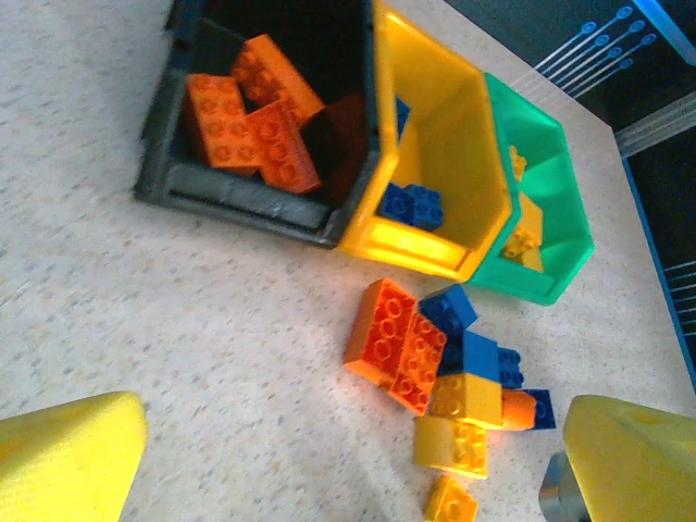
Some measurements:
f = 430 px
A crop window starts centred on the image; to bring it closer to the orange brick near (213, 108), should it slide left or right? left
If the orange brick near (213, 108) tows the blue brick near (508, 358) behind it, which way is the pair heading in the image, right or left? left
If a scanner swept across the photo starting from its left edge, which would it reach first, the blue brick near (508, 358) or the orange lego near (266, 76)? the orange lego
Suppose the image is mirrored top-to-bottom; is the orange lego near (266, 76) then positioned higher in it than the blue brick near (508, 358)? no
